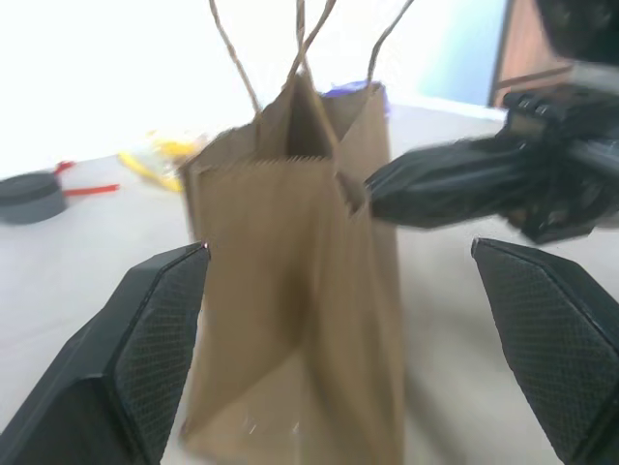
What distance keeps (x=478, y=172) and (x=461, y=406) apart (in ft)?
0.410

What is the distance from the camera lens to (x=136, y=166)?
20.62 inches

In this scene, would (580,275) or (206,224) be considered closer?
(580,275)

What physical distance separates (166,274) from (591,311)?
0.077 meters

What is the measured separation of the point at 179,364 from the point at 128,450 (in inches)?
0.74

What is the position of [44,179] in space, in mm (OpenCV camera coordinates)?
(-312, -60, 439)

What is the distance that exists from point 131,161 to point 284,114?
424 mm

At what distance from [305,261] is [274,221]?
0.024 meters

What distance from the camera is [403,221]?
15.7cm

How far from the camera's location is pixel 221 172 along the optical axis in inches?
5.26

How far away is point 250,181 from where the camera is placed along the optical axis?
140 mm

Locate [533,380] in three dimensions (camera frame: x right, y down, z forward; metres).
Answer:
(0.045, 0.030, 0.076)

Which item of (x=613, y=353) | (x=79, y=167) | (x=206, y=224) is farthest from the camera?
(x=79, y=167)

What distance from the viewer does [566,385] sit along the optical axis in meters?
0.067

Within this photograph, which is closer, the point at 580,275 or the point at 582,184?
the point at 580,275

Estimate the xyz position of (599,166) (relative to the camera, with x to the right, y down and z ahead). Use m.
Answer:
(0.108, -0.024, 0.140)

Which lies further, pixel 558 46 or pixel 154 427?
pixel 558 46

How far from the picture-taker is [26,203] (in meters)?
0.410

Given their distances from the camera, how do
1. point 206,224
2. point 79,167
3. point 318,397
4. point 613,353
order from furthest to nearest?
point 79,167 → point 318,397 → point 206,224 → point 613,353

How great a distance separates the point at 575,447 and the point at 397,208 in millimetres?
100

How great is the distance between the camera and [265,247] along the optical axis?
155mm

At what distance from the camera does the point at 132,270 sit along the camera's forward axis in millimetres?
76

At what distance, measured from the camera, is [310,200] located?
0.150 m
